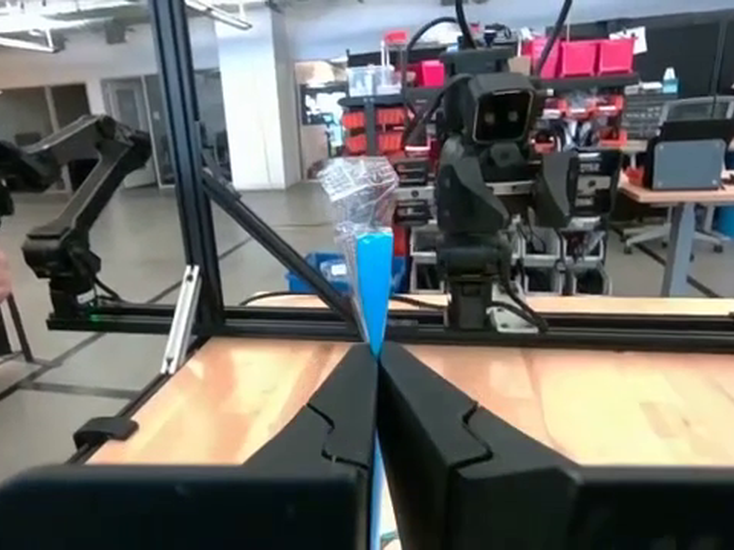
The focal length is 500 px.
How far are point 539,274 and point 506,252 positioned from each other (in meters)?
1.72

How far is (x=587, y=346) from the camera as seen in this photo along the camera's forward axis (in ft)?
2.04

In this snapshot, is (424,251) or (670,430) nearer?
(670,430)

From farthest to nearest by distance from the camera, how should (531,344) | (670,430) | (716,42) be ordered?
(716,42) → (531,344) → (670,430)

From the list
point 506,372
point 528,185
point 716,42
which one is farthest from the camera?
point 716,42

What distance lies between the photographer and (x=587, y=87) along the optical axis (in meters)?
1.99

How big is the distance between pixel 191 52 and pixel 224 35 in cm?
490.8

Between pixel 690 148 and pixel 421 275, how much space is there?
119.2 centimetres

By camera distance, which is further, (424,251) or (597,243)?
(424,251)

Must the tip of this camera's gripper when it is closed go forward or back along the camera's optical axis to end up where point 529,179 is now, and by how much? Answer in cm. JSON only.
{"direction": "forward", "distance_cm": 30.5}

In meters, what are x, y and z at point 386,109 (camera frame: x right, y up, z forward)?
(0.096, 0.895, 2.692)

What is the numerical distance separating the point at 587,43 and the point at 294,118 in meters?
3.52

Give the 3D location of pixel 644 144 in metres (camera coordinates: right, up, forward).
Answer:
(1.118, 0.530, 2.106)

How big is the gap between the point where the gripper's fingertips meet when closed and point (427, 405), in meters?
0.04

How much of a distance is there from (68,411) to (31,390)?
1.246 feet

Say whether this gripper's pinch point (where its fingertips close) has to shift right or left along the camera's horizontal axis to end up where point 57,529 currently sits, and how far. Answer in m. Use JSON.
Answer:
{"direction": "left", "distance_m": 0.023}

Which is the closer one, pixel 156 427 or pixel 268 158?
pixel 156 427

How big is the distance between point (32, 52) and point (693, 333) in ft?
18.48

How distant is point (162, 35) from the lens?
1.892 feet

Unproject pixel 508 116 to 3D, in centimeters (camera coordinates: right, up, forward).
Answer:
(11.2, 12.6, 40.7)

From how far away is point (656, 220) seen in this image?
3.83 metres

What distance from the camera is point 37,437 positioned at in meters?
1.98

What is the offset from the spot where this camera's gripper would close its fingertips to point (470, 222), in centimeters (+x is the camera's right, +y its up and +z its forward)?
(7.9, 6.0, 28.4)

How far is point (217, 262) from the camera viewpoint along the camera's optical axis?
2.245 feet

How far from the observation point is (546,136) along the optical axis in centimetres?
206.6

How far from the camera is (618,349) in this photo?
0.62m

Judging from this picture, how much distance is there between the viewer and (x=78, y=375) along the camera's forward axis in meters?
2.50
